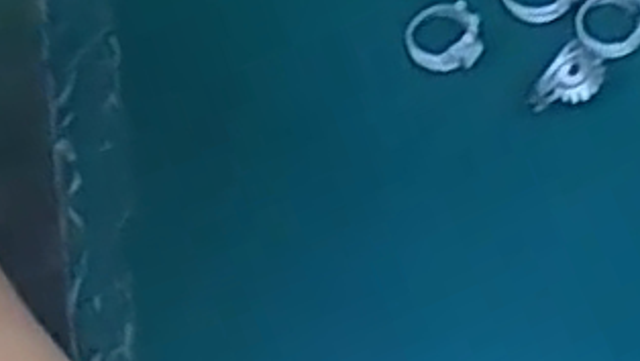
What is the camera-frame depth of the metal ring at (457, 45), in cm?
35.3
